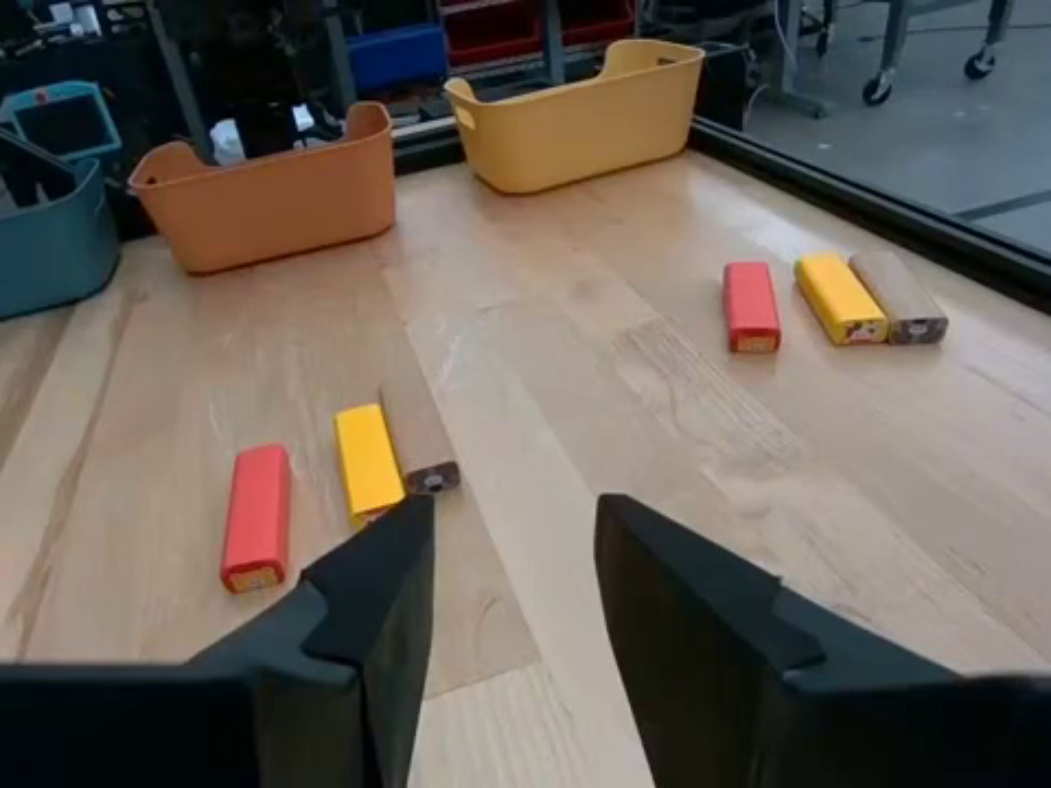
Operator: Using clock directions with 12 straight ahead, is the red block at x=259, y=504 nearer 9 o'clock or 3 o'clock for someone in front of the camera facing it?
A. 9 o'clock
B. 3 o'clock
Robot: B
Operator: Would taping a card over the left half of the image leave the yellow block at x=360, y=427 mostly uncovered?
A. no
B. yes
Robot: A
